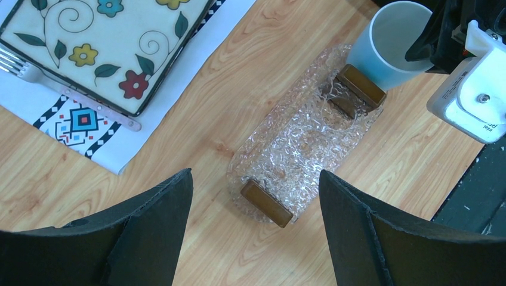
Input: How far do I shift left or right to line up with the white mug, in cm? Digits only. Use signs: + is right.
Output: 16.3
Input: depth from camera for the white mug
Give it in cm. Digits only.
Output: 30.7
